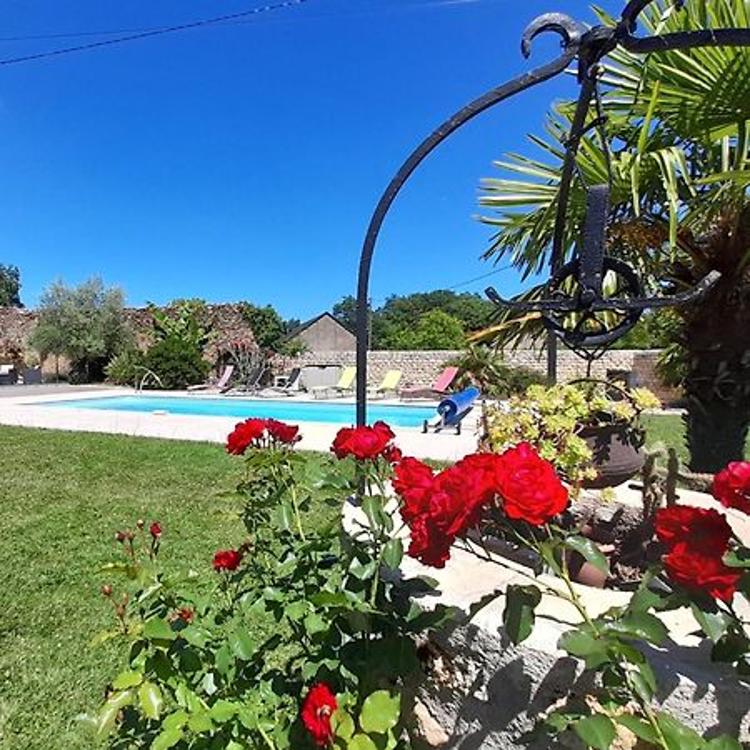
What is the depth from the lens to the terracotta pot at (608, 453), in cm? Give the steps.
Opposite edges: (622, 426), (586, 487)
Actual size across the view: about 24.7 cm
Size in the image = sqrt((622 - 586)^2 + (487 - 426)^2) = 71 px
Focal length: about 570 px
Depth = focal length * actual size / size in the image = 570 * 24.7 / 71 = 198.3 cm
